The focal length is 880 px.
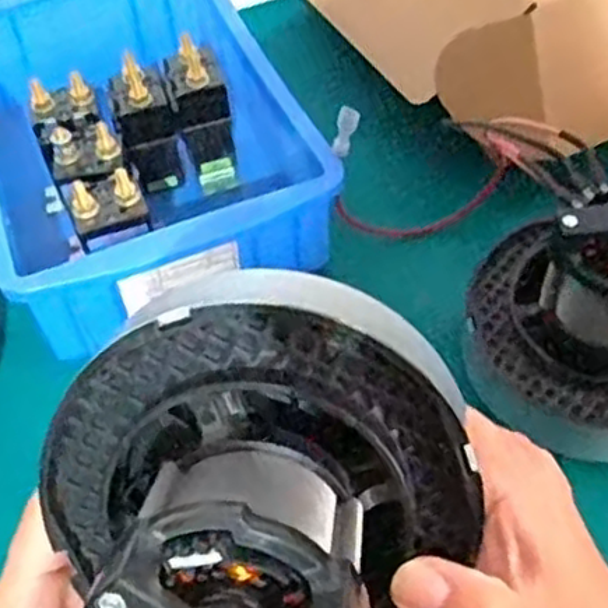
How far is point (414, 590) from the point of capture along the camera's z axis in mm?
244

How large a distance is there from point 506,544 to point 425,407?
0.062 meters

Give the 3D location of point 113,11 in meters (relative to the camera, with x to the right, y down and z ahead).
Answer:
(-0.123, -0.188, 0.579)

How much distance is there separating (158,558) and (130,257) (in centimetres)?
24.1

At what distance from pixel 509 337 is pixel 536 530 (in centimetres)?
15.3

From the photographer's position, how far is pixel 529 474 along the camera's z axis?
274mm

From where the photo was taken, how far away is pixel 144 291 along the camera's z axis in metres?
0.457

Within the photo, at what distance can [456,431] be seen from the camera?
0.238 m

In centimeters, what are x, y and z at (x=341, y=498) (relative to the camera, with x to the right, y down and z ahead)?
(1.0, 5.3, 23.7)

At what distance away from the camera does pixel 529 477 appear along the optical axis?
274mm

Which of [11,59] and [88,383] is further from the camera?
[11,59]

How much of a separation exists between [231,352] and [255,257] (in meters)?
0.225

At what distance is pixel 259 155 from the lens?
534mm

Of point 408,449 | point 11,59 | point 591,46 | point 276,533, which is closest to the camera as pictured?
point 276,533

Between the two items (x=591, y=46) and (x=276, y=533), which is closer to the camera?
(x=276, y=533)

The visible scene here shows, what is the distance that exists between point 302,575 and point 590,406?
0.231 meters

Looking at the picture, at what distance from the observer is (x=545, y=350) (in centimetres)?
40.1

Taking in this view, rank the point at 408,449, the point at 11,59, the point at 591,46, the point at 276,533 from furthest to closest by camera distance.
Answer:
the point at 11,59 > the point at 591,46 > the point at 408,449 > the point at 276,533

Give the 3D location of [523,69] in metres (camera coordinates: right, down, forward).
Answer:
(0.116, -0.123, 0.470)

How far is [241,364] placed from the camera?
0.797ft

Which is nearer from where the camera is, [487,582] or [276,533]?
[276,533]

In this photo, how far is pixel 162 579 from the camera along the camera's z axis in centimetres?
19.1

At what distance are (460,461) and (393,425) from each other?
0.021 m
